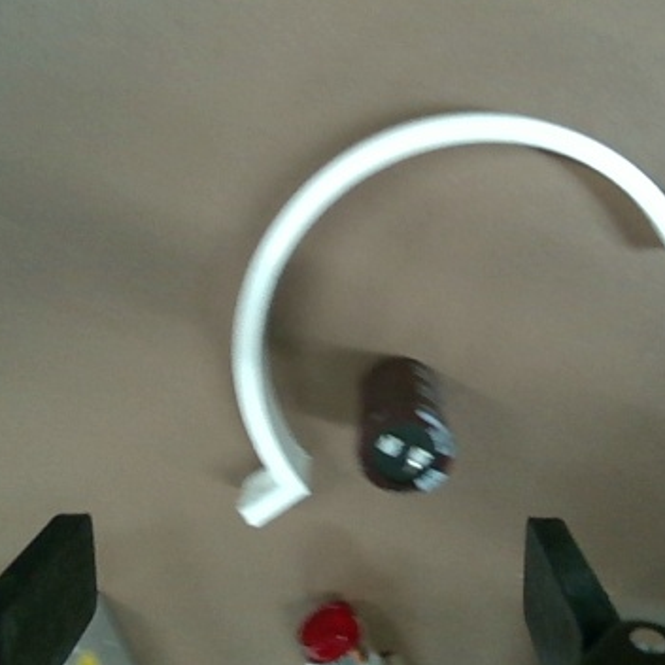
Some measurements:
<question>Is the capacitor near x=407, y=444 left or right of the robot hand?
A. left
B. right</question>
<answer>B</answer>
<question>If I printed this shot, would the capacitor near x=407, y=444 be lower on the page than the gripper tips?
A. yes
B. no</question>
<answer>B</answer>
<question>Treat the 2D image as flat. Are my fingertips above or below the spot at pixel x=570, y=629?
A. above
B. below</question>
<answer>A</answer>
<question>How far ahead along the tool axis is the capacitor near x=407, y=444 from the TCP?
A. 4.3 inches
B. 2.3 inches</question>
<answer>B</answer>
